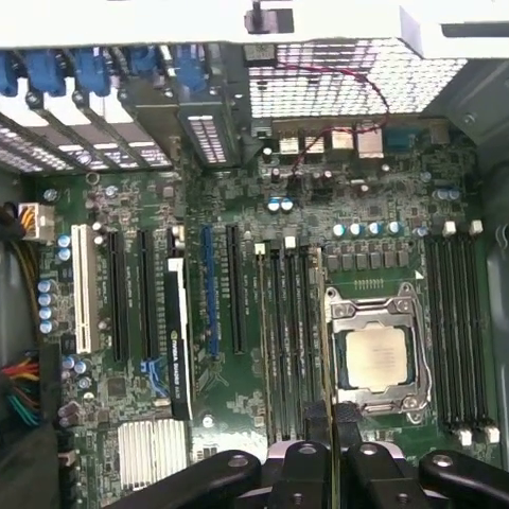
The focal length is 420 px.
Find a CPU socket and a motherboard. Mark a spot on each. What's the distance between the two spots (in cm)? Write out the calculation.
CPU socket: at (383, 373), depth ≈ 29.7 cm
Motherboard: at (223, 306), depth ≈ 29.8 cm
Gap across the image ≈ 12.3 cm
Depth gap = 29.8 − 29.7 = 0.1 cm
Distance = √(gap across the image² + depth gap²) = √(12.3² + 0.1²) = 12.3 cm
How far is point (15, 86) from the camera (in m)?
0.18
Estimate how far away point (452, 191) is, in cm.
30.7
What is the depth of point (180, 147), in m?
0.23
